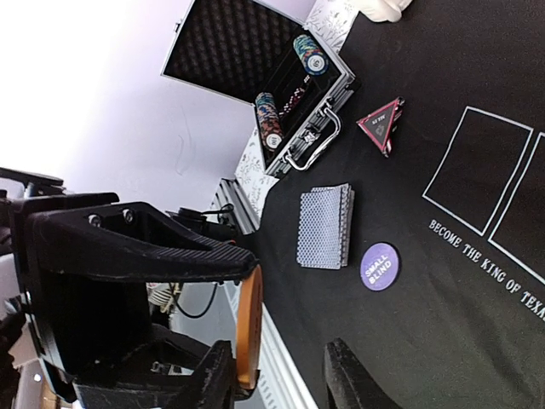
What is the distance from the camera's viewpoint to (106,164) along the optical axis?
2.013 feet

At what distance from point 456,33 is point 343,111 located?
18.4 centimetres

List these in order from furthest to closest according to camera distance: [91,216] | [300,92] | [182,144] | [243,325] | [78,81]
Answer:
[182,144]
[78,81]
[300,92]
[91,216]
[243,325]

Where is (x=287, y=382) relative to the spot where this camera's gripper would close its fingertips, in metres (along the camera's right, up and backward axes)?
(0.016, -0.182, -0.238)

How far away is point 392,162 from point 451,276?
0.13m

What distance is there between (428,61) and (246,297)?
0.31m

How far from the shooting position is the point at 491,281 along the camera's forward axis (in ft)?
0.55

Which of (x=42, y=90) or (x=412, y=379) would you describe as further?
(x=42, y=90)

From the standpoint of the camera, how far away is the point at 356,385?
0.06 metres

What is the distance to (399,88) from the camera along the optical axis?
292mm

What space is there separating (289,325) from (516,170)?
12.47 inches

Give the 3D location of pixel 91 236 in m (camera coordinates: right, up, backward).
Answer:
(-0.060, -0.011, -0.082)

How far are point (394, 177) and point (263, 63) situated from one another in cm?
37.3

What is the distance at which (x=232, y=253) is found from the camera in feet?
0.31

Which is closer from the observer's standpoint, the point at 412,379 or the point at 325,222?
the point at 412,379

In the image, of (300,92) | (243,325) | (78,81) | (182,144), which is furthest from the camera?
(182,144)

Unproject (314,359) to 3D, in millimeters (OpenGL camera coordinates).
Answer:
(48, -184, -307)

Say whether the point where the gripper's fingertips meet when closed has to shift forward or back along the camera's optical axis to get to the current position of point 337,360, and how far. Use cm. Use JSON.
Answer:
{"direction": "back", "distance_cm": 1.9}

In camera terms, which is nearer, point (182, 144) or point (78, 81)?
point (78, 81)

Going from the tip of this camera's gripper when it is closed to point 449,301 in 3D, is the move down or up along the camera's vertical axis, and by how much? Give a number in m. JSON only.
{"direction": "down", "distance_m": 0.026}

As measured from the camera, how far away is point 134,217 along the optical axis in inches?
4.77

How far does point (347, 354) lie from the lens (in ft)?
0.25

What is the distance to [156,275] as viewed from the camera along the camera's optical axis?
0.280 feet

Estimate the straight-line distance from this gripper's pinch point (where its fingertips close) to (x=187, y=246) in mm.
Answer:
51

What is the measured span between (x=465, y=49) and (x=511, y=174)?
0.458 ft

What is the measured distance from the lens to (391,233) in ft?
0.88

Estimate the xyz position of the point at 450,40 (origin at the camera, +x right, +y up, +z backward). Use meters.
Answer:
(0.187, 0.173, -0.236)
